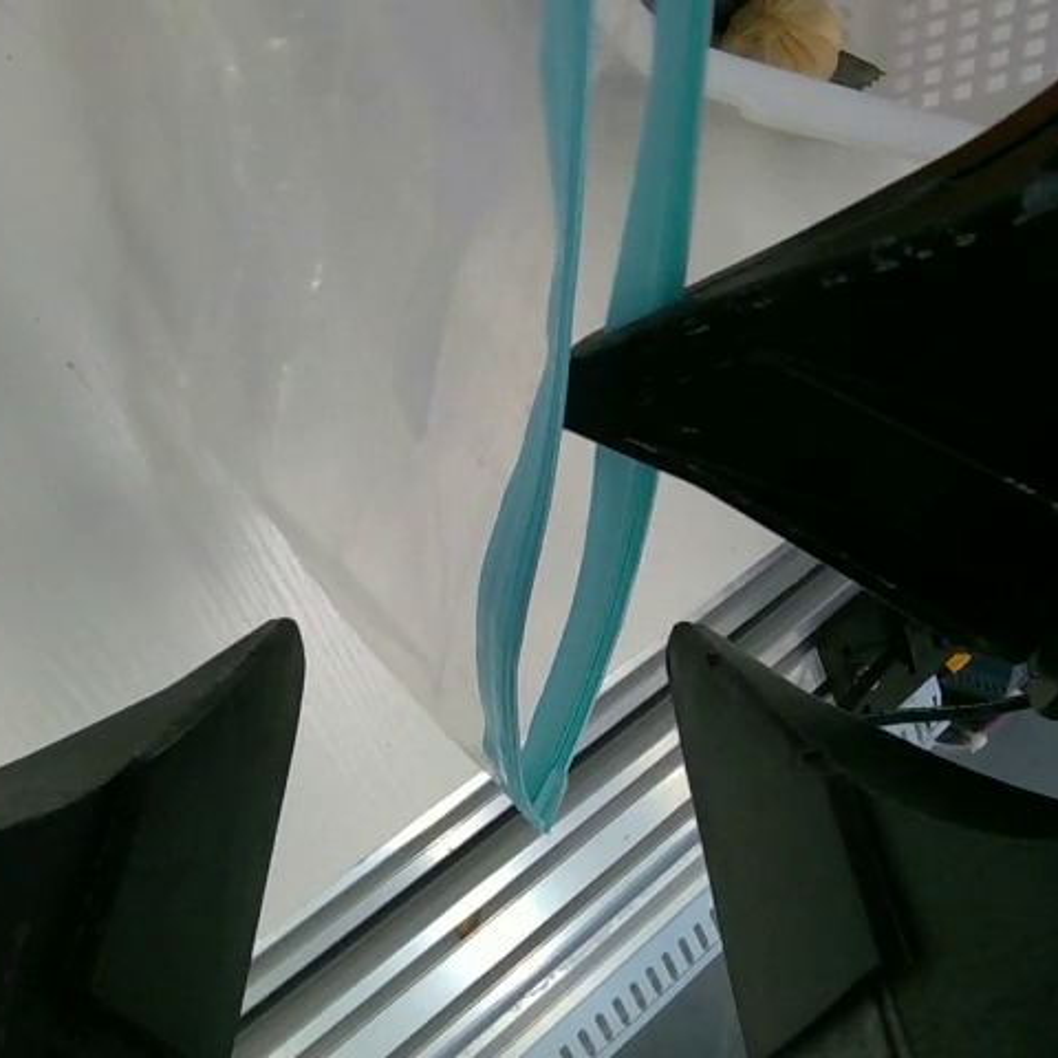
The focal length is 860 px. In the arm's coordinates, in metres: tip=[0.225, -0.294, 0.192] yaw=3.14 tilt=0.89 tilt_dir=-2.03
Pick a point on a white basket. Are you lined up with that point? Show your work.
White basket: at (962, 60)
Where the gripper would land if lowered straight down: (254, 548)
Error right in the picture ≈ 0.303 m
Error up in the picture ≈ 0.213 m
Picture right, in the arm's axes = (cos(yaw), sin(yaw)) = (cos(3.14), sin(3.14)) = (-1.000, 0.002)
Picture up, in the arm's axes = (-sin(yaw), cos(yaw)) = (-0.002, -1.000)
Move = error right × picture right + error up × picture up = 0.303 × (-1.000, 0.002) + 0.213 × (-0.002, -1.000) = (-0.303, -0.212) m
New position = tip + move = (0.225, -0.294) + (-0.303, -0.212) = (-0.078, -0.506) m
Distance to move = √((-0.303)² + (-0.212)²) = 0.370 m
Lined up (within 0.02 m)? 0.370 ≥ 0.02, so no
